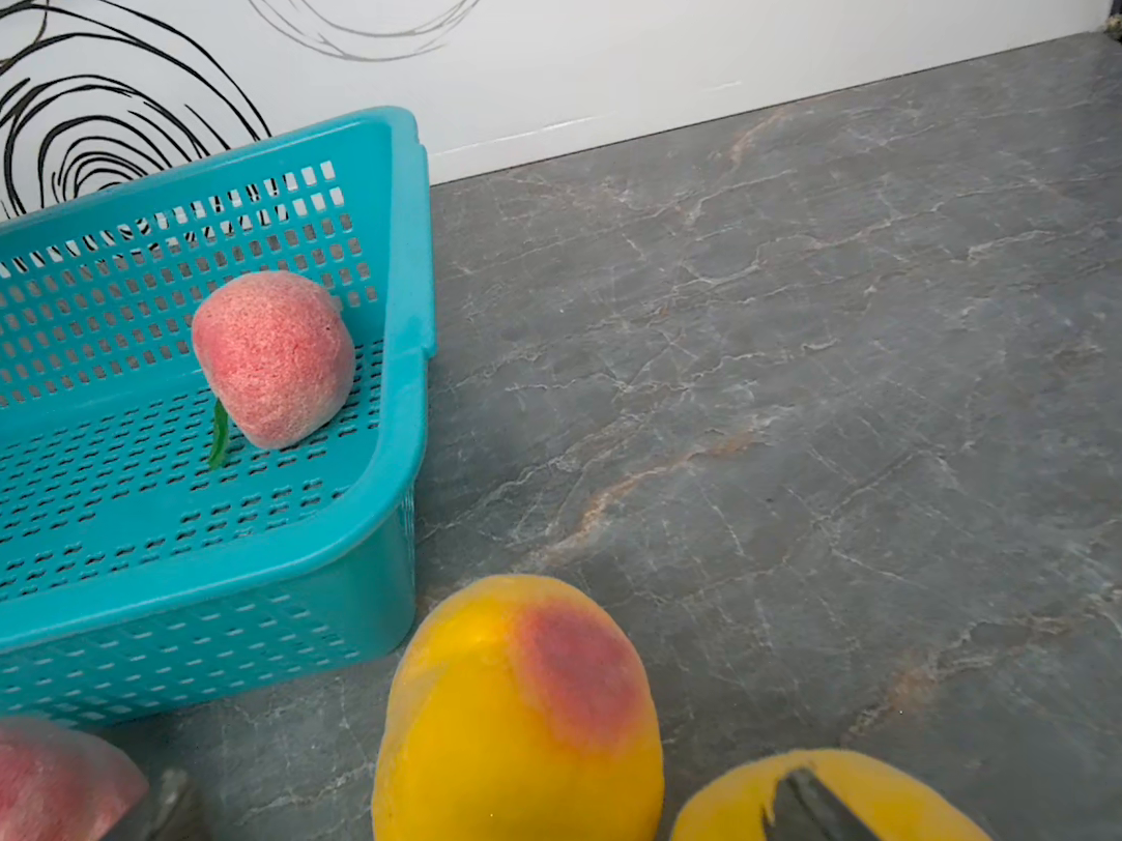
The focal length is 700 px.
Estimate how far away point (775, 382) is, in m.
0.30
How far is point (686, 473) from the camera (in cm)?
27.9
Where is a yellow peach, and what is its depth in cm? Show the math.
Position in the image: (520, 754)
Endpoints: (383, 743), (662, 789)
Span in pixels = sqrt((662 - 383)^2 + (789 - 743)^2) = 283 px
Physical span ≈ 6.6 cm
Depth = focal length * physical span / span in pixels = 700 * 6.6 / 283 = 16.3 cm
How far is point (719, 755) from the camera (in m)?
0.20
